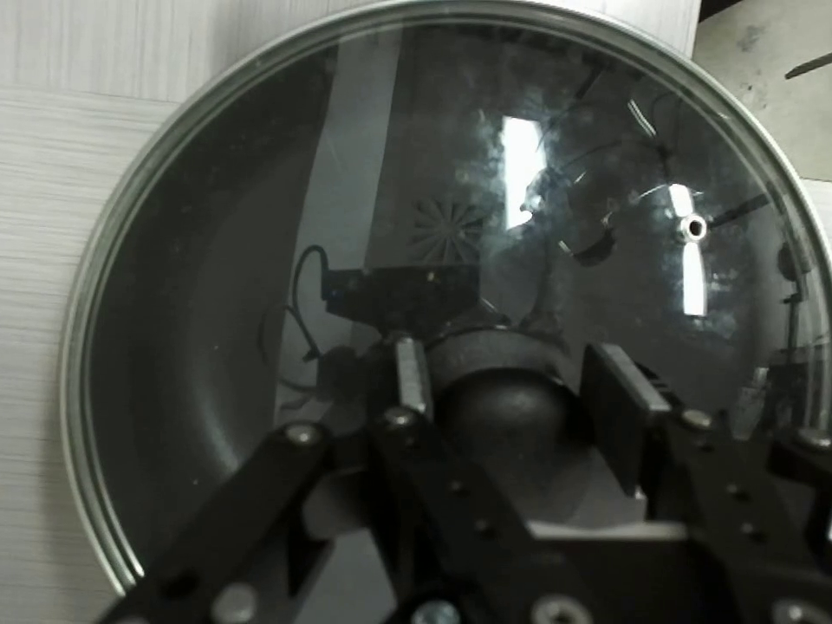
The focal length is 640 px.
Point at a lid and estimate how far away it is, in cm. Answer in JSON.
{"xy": [464, 163], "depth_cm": 21.2}
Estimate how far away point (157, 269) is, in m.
0.219
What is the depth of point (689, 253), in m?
0.211
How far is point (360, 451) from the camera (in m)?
0.123
